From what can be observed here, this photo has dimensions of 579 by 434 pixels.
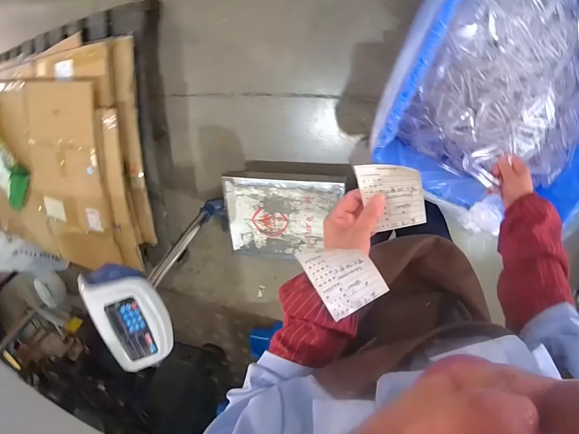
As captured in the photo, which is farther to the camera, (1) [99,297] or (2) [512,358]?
(1) [99,297]

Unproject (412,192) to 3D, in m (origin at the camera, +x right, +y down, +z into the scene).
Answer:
(0.138, -0.026, 0.358)

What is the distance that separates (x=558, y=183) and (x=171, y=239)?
4.704 feet

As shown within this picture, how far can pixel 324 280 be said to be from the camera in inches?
14.47

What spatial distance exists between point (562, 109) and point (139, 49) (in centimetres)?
131.4

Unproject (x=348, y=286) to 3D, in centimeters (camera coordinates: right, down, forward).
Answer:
(6.4, 7.8, 36.4)

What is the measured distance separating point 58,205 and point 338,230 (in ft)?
4.271

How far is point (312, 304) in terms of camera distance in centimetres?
35.9

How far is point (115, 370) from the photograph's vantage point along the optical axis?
1440 millimetres

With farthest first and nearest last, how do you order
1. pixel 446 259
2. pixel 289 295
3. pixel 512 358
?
pixel 446 259 > pixel 289 295 > pixel 512 358

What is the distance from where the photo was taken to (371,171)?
35.4cm

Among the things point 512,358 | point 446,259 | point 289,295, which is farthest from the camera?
point 446,259

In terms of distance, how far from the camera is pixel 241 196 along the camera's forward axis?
1.124 m

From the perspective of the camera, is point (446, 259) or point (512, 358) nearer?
point (512, 358)

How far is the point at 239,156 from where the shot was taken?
3.823 ft

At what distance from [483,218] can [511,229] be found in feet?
0.770

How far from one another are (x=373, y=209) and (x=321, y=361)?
7.49 inches

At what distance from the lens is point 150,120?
3.471ft

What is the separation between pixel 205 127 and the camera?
1159 millimetres

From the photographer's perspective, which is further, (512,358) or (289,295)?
(289,295)

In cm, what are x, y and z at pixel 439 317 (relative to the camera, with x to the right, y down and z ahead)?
(23.0, 16.4, 47.6)

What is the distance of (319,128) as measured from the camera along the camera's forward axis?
1051mm

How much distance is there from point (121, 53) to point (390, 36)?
0.859 meters
